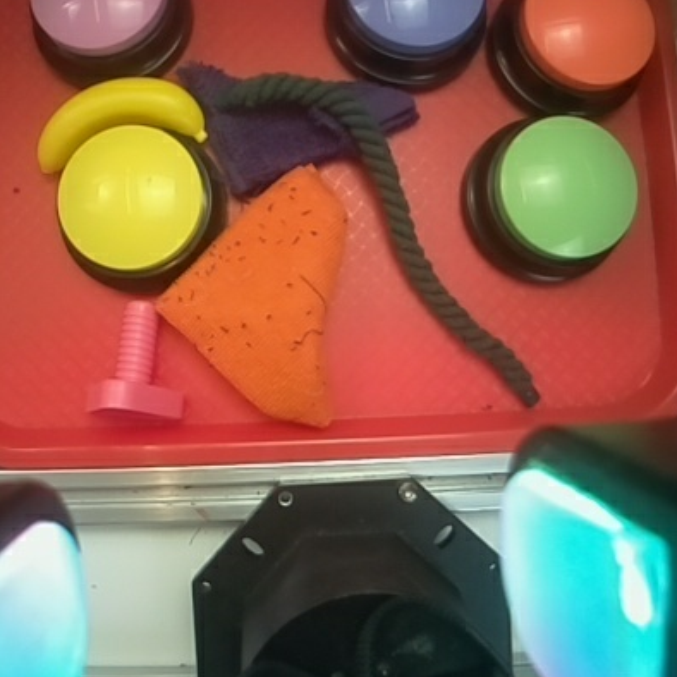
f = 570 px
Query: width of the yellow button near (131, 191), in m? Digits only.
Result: 0.071
